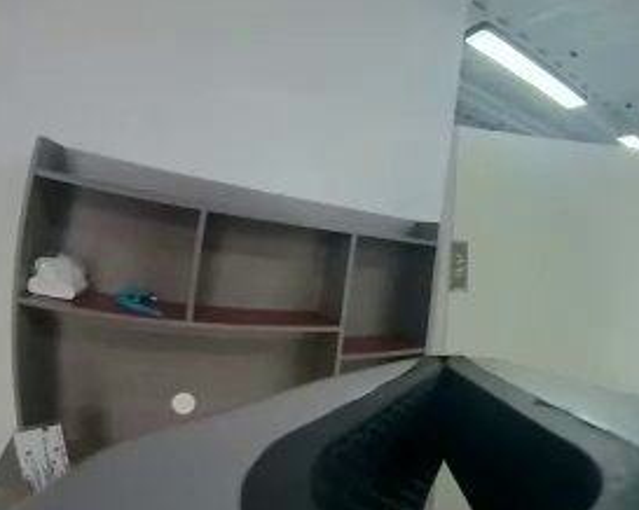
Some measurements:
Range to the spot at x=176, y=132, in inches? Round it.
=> 30 inches
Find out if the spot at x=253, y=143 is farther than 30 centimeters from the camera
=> yes
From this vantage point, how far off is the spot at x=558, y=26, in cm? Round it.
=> 177 centimeters
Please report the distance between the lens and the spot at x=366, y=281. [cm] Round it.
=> 98 centimeters
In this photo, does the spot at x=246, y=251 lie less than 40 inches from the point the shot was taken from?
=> yes
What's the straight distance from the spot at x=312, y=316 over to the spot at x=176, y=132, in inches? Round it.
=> 20 inches
